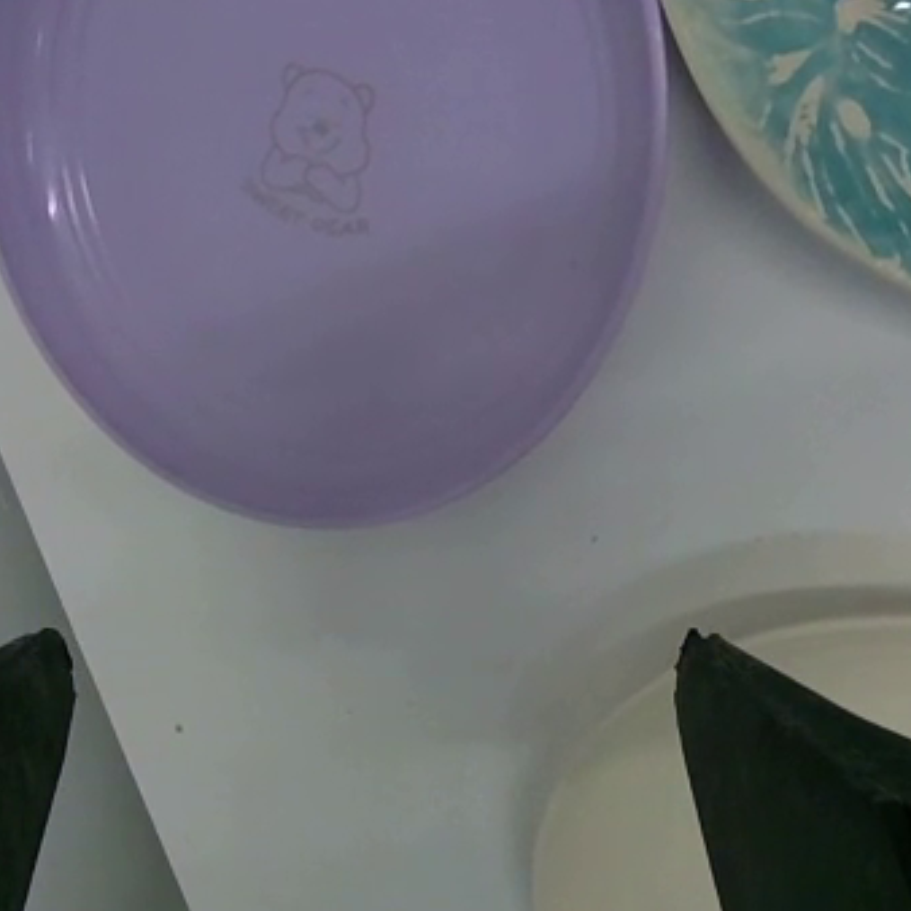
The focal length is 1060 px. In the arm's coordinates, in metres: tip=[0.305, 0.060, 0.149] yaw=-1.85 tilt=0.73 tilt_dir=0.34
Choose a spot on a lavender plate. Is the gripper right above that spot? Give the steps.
Lavender plate: at (319, 136)
Where the gripper would land: (647, 454)
Error right in the image ≈ -0.089 m
Error up in the image ≈ 0.079 m
Image right, in the arm's axes = (cos(yaw), sin(yaw)) = (cos(-1.85), sin(-1.85)) = (-0.276, -0.961)
Image up, in the arm's axes = (-sin(yaw), cos(yaw)) = (0.961, -0.276)
Move = error right × image right + error up × image up = -0.089 × (-0.276, -0.961) + 0.079 × (0.961, -0.276) = (0.100, 0.064) m
Target = tip + move = (0.305, 0.060) + (0.100, 0.064) = (0.405, 0.124) m
Distance to move = √(0.100² + 0.064²) = 0.119 m
Lined up (within 0.02 m)? 0.119 ≥ 0.02, so no
